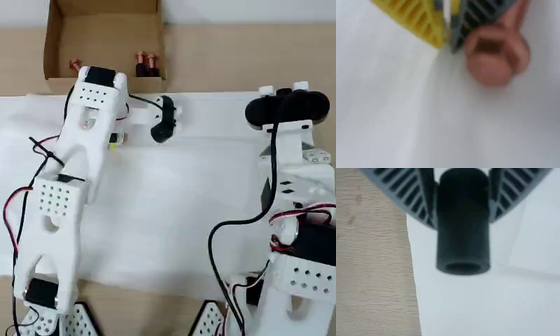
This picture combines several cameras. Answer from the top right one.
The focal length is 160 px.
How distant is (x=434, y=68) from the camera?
0.122m
